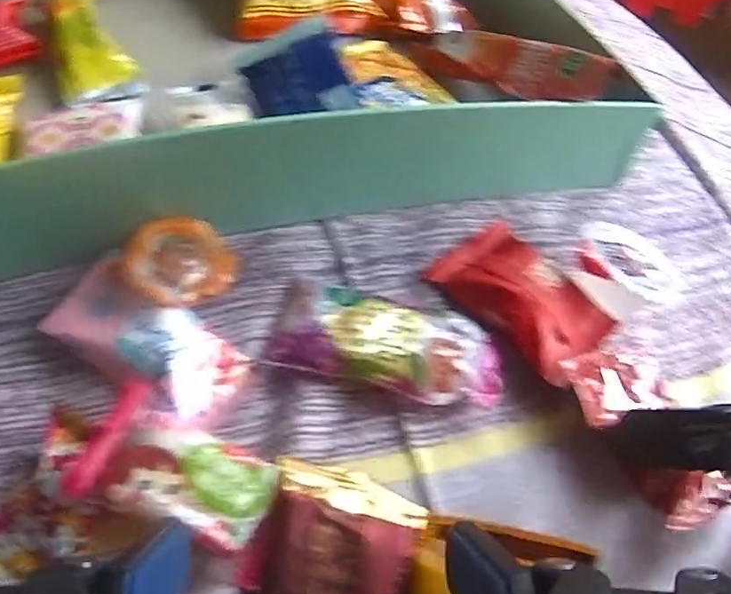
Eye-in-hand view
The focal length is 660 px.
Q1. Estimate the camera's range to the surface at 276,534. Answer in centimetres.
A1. About 18.3 centimetres from the camera.

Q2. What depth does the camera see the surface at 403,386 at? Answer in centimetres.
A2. Around 22.9 centimetres.

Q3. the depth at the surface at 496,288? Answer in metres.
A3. Close to 0.259 metres.

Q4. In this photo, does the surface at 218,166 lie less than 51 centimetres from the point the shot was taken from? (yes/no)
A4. Yes

